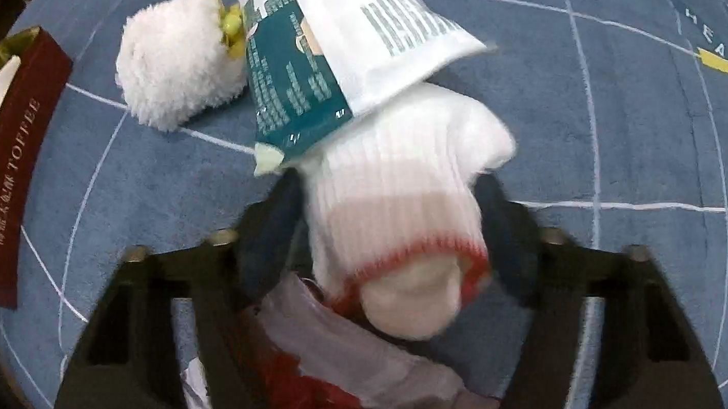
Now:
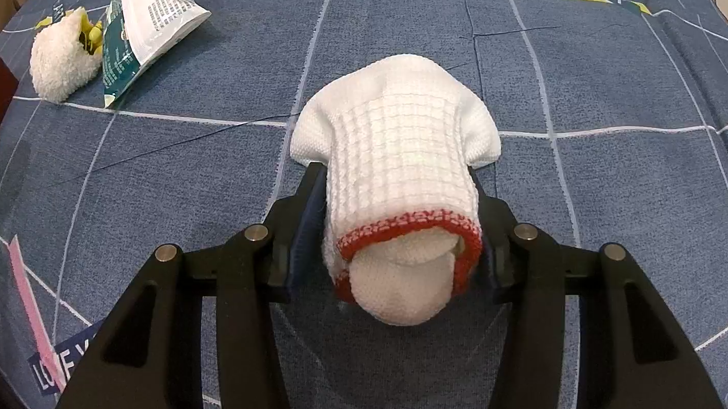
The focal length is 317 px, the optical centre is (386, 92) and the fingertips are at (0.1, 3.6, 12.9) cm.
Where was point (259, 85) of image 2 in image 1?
[554, 152]
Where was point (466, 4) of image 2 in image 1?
[678, 74]
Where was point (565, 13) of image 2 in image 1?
[726, 91]
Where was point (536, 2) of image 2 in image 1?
[711, 76]
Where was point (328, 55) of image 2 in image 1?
[603, 120]
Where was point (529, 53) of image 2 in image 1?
[715, 137]
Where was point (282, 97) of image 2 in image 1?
[582, 170]
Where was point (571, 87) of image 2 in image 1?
out of view
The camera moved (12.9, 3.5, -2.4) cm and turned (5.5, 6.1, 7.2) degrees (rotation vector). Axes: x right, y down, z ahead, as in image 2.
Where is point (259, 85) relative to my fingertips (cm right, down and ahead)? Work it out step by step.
In image 1: (554, 152)
Lens distortion: too large to triangulate
Depth ≈ 15.3 cm
Right of the camera ≈ -6.5 cm
Down from the camera ≈ -0.4 cm
Offset = (right, down, depth) − fingertips = (-6.5, -0.4, 15.3) − (0.1, 3.6, 12.9) = (-6.6, -4.0, 2.4) cm
Between the fingers? no
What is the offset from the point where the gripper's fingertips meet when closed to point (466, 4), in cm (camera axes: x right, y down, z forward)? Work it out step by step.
In image 1: (678, 74)
Lens distortion: too large to triangulate
Depth ≈ 19.3 cm
Right of the camera ≈ 5.1 cm
Down from the camera ≈ -5.6 cm
Offset = (right, down, depth) − fingertips = (5.1, -5.6, 19.3) − (0.1, 3.6, 12.9) = (5.0, -9.2, 6.4) cm
Between the fingers? no
